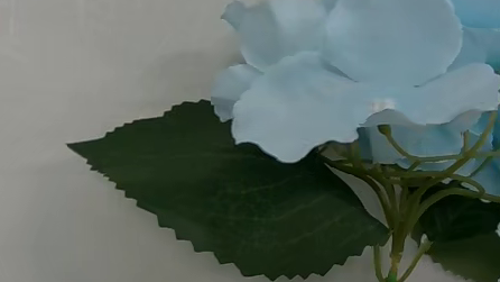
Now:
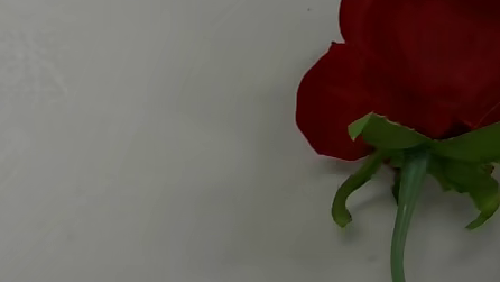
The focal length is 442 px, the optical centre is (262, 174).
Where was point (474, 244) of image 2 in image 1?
out of view
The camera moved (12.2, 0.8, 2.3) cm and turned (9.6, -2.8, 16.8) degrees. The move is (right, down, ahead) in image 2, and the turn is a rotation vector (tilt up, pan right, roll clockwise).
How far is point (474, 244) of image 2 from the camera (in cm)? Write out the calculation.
Same point in image 1: out of view, so can't triangulate
Depth by eye ≈ 19.2 cm
